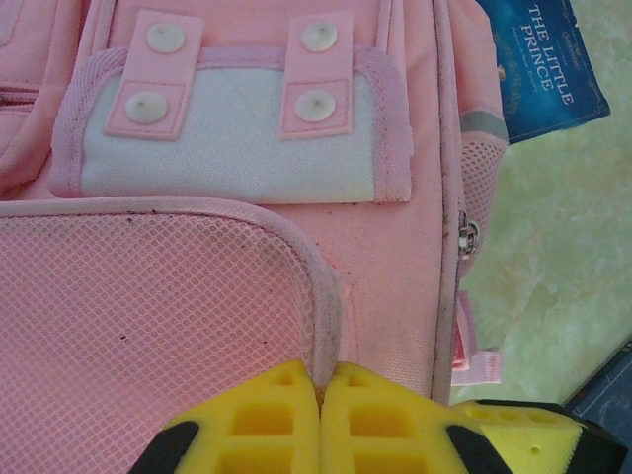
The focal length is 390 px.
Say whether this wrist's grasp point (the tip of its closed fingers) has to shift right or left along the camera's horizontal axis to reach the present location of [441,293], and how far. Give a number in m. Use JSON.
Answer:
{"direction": "right", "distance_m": 0.041}

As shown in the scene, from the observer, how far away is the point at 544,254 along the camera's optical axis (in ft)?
1.159

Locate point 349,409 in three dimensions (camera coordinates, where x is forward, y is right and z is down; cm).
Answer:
(6.9, 0.6, 3.1)

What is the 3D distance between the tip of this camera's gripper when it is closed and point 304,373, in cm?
1.3

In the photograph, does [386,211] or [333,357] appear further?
[386,211]

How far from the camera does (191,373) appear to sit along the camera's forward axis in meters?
0.115

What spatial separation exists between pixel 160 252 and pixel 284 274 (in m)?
0.038

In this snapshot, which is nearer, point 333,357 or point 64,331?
point 333,357

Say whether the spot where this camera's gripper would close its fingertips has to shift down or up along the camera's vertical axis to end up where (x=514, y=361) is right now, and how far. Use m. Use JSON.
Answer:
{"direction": "down", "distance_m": 0.077}

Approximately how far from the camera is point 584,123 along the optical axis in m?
0.366

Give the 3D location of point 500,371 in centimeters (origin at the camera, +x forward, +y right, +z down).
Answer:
(31.7, 15.1, 11.1)

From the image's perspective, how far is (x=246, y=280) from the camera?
0.107 meters

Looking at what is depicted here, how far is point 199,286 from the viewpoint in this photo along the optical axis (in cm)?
11.1

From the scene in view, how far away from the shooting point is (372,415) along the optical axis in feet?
0.232

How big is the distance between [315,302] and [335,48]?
10.3cm

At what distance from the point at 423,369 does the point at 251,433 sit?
0.067m

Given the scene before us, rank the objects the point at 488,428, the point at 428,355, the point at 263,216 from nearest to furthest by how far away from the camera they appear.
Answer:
the point at 263,216, the point at 428,355, the point at 488,428

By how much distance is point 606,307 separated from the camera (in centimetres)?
37.9

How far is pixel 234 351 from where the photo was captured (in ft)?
0.369

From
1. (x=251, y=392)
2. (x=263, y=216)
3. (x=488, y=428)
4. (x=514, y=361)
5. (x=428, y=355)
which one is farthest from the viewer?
(x=514, y=361)

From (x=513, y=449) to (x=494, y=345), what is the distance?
191 millimetres

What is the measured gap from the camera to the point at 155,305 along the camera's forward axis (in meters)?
0.113

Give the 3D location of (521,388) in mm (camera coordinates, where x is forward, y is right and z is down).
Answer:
(329, 176, 130)

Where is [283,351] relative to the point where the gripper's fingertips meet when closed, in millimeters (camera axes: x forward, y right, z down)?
(14, -10, 2)

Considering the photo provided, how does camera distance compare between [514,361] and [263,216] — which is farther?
[514,361]

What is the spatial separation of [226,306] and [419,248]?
0.064 metres

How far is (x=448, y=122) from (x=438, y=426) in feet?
0.393
